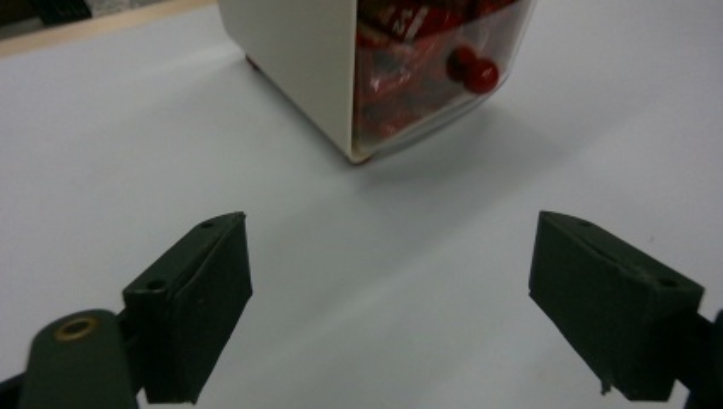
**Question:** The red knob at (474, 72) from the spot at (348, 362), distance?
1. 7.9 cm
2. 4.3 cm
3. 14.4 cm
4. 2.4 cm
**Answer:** 3

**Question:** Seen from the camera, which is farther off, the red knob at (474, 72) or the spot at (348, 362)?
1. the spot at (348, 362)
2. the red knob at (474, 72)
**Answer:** 2

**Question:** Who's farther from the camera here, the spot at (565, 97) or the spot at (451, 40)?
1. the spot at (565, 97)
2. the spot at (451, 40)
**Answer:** 1

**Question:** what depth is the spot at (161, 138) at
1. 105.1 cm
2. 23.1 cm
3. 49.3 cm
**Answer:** 2

